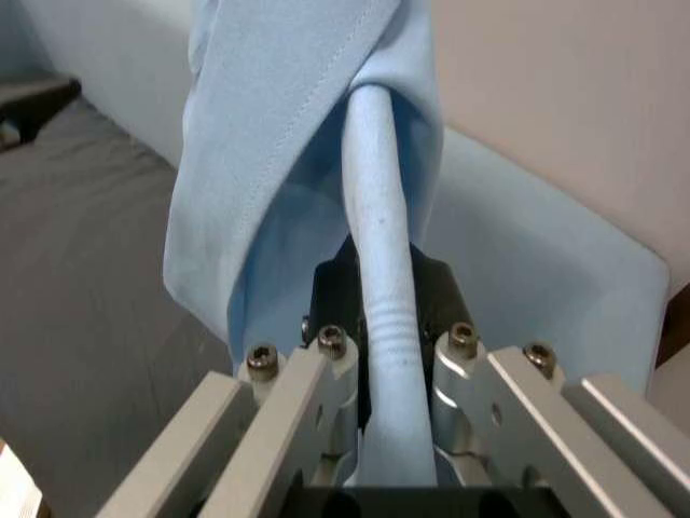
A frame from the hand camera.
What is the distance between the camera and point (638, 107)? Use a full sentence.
From the look of it, point (638, 107) is 46.4 centimetres from the camera.
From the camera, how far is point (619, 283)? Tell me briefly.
Point (619, 283) has a depth from the camera of 55.4 centimetres.
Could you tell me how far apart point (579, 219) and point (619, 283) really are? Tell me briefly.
distance from point (579, 219) to point (619, 283) is roughly 9.9 centimetres
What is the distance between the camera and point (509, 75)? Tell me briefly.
Point (509, 75) appears at a camera distance of 52.8 centimetres.
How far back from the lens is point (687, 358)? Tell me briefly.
The range from the camera to point (687, 358) is 53.2 centimetres.
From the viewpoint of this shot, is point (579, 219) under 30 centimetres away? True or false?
false
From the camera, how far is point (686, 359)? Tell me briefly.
The distance between the lens and point (686, 359) is 53.4 centimetres.
